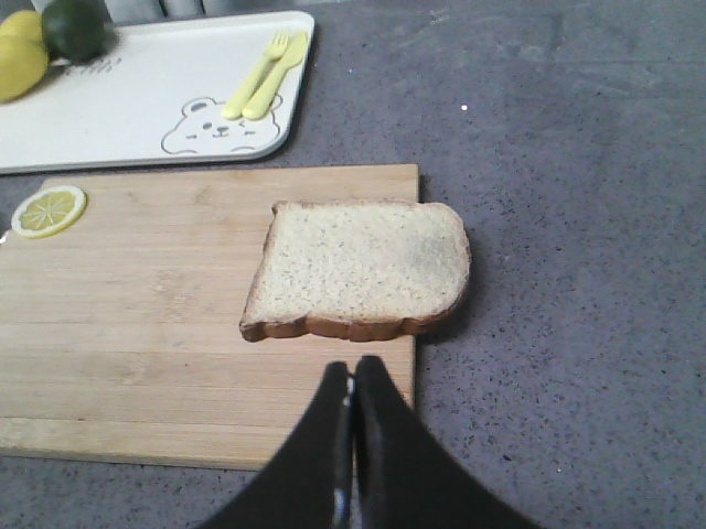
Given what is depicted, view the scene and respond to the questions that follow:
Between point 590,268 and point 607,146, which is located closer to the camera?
point 590,268

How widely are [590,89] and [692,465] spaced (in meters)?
0.330

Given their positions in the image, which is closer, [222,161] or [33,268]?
[33,268]

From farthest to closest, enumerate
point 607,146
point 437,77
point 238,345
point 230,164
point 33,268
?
point 437,77 > point 230,164 > point 607,146 > point 33,268 > point 238,345

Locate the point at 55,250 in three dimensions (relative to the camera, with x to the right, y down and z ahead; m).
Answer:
(-0.224, -0.001, 0.417)

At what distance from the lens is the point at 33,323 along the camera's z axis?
373 millimetres

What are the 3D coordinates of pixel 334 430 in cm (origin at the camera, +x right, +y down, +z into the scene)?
(-0.2, 2.7, 8.4)

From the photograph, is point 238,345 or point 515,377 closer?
point 515,377

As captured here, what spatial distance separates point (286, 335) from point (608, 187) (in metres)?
0.260

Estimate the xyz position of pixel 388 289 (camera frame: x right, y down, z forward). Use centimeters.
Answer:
(2.4, 2.3, 33.0)

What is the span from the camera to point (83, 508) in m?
0.301

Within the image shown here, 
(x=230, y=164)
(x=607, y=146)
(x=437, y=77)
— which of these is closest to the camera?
(x=607, y=146)

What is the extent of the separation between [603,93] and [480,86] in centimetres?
10.6

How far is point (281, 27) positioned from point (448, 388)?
19.17 inches

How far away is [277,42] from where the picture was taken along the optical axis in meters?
0.605

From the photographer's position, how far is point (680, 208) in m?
0.382

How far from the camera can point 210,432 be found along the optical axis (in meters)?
0.304

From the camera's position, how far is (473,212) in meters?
0.408

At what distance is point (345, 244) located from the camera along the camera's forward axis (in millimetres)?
359

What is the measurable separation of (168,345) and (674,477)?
0.956ft

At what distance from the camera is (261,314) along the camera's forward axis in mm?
331

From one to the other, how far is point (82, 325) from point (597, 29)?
53.9 centimetres

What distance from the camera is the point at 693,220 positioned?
1.227 ft
